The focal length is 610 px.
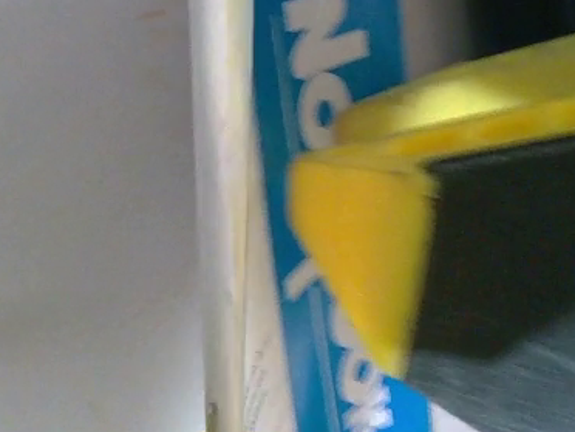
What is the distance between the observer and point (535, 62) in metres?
0.13

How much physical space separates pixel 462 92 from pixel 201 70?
0.09 metres

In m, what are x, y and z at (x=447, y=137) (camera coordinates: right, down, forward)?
(0.025, -0.012, 0.098)

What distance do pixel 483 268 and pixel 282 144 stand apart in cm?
6.5

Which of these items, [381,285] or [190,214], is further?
[190,214]

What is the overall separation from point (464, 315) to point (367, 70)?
0.08 metres

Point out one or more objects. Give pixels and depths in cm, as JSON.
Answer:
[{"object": "notebook", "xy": [221, 178], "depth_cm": 6.3}]

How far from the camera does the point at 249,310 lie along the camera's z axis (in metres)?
0.14

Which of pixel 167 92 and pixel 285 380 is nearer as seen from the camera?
pixel 167 92

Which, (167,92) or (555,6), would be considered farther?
(555,6)

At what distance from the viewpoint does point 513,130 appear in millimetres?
93

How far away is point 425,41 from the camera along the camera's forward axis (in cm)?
16.6

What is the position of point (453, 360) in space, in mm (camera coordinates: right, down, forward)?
(24, 21, 91)

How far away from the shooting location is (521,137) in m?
0.09

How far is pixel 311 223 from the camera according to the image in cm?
10.7

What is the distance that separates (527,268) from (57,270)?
0.08 m

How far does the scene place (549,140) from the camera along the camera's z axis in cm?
8.0

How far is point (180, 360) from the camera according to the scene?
0.13m
